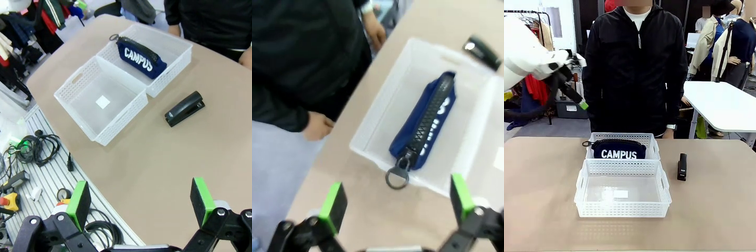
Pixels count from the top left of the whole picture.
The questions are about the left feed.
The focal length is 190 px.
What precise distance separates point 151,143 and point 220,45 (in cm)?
48.3

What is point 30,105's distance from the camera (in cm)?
234.1

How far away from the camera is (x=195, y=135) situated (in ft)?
1.598

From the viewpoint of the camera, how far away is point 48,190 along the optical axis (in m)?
0.744

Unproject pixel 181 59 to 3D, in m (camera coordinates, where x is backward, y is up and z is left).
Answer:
(-0.547, 0.206, -0.170)

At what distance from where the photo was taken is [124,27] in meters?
0.839

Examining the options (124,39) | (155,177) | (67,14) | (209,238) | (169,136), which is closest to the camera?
(209,238)

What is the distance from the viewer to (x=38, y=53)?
2807 mm

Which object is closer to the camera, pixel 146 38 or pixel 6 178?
pixel 146 38

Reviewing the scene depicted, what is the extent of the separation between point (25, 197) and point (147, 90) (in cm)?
71.9

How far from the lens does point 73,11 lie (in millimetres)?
1692

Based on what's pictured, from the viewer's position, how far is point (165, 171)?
1.557 ft

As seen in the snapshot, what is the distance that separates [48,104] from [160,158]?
535 millimetres

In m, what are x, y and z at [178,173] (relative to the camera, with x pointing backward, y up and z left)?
(-0.460, -0.119, -0.133)

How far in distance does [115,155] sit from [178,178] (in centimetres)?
19.5

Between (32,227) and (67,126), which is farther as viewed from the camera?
(67,126)

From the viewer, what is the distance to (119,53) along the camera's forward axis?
2.312ft

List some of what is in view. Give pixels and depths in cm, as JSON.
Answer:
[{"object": "stapler", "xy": [185, 109], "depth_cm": 48.9}]
